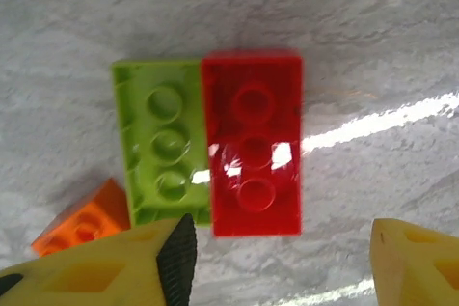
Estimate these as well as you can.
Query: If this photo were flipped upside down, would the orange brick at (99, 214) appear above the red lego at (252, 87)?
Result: yes
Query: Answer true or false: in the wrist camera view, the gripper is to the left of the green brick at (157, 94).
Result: false
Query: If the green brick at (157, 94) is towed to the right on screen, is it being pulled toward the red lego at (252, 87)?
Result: yes
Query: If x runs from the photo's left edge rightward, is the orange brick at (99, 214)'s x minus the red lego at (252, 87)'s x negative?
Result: yes
